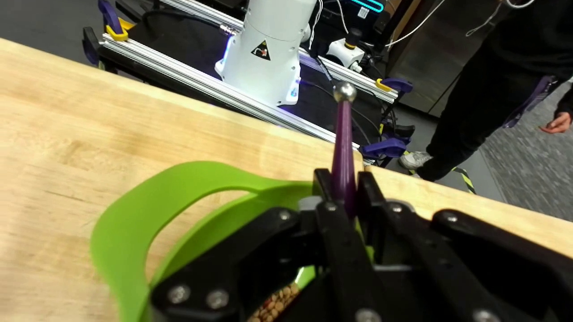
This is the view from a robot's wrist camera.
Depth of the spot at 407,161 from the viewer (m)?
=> The camera sees the spot at 407,161 at a depth of 2.020 m.
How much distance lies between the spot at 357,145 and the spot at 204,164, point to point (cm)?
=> In the real scene, the spot at 357,145 and the spot at 204,164 are separated by 47.4 cm, point to point.
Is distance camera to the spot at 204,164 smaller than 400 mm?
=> Yes.
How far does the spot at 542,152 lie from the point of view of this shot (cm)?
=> The estimated depth of the spot at 542,152 from the camera is 283.8 cm.
